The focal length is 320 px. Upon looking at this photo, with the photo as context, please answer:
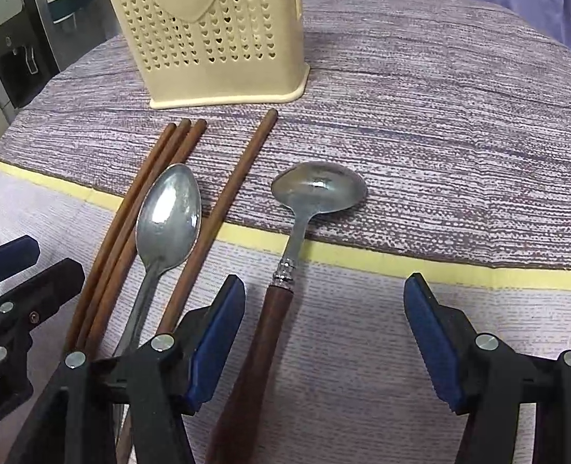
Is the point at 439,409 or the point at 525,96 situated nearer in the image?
the point at 439,409

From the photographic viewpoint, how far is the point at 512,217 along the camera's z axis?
0.14 meters

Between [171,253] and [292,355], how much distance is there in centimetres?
7.4

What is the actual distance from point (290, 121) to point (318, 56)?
0.10 m

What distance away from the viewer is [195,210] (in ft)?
0.49

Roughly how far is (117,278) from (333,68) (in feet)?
0.73

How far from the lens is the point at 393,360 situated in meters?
0.11

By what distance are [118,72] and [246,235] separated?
305mm

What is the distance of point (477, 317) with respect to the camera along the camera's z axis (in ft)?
0.37

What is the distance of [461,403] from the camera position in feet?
0.20

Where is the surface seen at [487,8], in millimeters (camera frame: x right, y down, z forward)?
(288, -323, 309)

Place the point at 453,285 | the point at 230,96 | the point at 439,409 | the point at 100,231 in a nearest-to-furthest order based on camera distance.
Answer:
the point at 439,409 → the point at 453,285 → the point at 100,231 → the point at 230,96

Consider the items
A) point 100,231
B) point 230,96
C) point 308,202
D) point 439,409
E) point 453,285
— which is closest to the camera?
point 439,409

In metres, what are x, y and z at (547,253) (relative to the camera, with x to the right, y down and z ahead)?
(0.127, 0.014, 0.118)

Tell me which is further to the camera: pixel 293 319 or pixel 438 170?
pixel 438 170

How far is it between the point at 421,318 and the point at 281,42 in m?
0.18

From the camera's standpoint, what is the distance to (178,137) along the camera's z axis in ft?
0.66

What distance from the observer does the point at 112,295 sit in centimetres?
14.2

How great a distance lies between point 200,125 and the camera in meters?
0.21

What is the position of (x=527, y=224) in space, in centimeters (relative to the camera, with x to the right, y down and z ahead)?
(12.4, 0.0, 13.0)

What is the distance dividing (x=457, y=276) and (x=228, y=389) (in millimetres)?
107

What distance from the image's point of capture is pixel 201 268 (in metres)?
0.15

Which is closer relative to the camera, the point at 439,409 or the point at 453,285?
the point at 439,409
